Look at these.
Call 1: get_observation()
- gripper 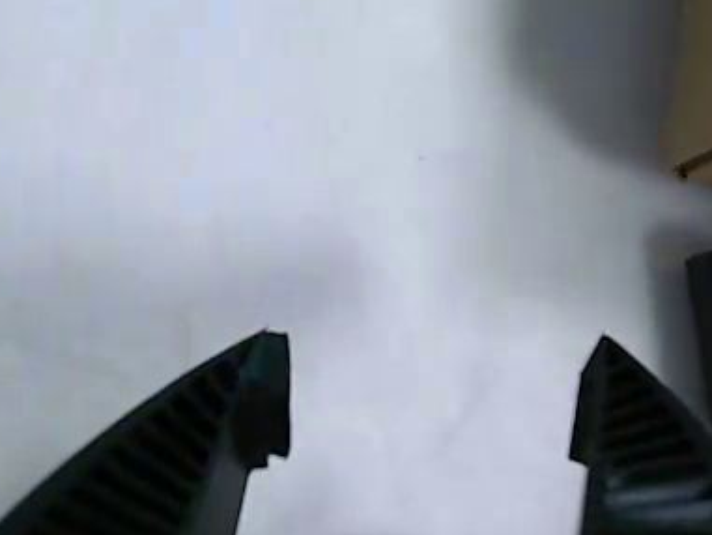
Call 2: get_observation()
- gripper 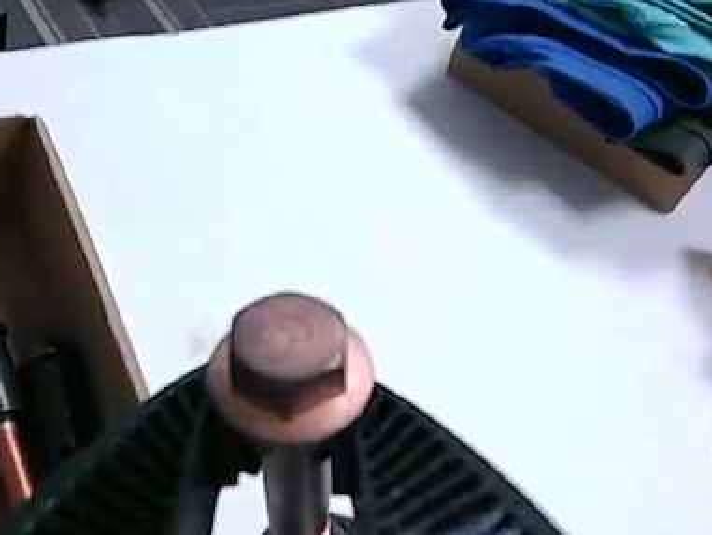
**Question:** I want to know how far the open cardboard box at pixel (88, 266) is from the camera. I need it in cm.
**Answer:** 26.3 cm

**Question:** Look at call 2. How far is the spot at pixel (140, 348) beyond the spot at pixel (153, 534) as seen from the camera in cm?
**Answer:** 20.7 cm

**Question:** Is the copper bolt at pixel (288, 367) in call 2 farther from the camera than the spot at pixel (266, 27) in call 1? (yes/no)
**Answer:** no

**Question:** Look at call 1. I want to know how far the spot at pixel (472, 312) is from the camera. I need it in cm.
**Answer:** 16.9 cm

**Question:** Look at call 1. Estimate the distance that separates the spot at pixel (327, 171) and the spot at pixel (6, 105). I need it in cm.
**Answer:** 6.3 cm

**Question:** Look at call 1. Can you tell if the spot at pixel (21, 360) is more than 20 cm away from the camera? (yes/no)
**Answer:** no

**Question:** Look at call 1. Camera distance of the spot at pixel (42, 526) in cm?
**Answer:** 8.9 cm

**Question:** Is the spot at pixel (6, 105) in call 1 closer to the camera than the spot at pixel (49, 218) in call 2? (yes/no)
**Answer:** yes

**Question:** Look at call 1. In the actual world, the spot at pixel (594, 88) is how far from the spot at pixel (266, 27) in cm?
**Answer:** 7.0 cm

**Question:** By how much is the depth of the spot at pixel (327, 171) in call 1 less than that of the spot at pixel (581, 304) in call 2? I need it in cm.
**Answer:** 21.4 cm

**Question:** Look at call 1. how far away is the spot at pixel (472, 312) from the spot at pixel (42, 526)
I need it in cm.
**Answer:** 9.9 cm

